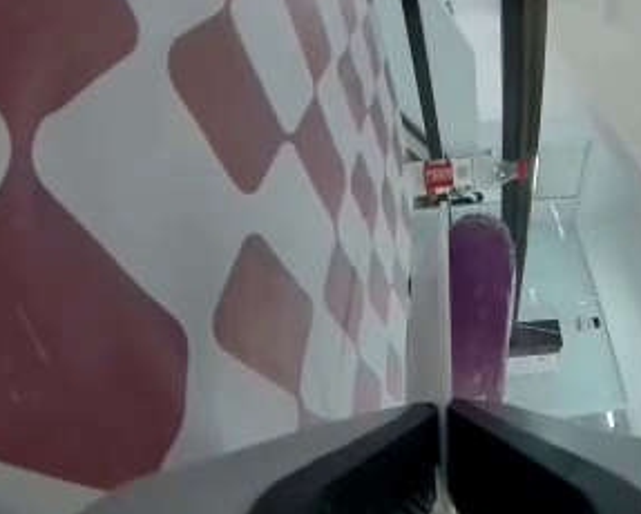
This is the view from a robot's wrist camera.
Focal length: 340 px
Q: If I'm looking through this camera, how far away is the eggplant at pixel x=479, y=311, in cm? No need to be exact.
A: 12
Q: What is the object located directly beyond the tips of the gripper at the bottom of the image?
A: A purple eggplant
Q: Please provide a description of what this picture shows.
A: A sideways view from a gripper shows a purple, eggplant-like object near its dark fingertips, a surface with a red and white diamond pattern, and a clear bottle with a red cap in the background.
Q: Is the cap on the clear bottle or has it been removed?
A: The cap is on the bottle.
Q: Can you measure the spot at pixel x=503, y=416 to the eggplant at pixel x=479, y=311, in cm? No need to be exact.
A: 5
